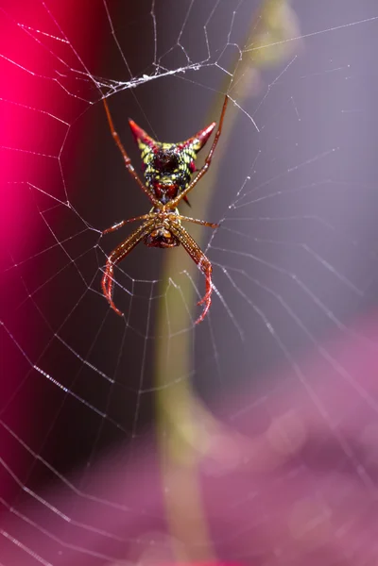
- How long would the spider seen at 163,200 be if I held it up to a ruler (mm)? Just the number.
= 18
- Edge to edge, how wide is the spider seen at 163,200 (mm)? Just the number.
= 9
- Estimate the distance from the camera to the spider seen at 163,200. I need it in mm. Just the number.
= 60
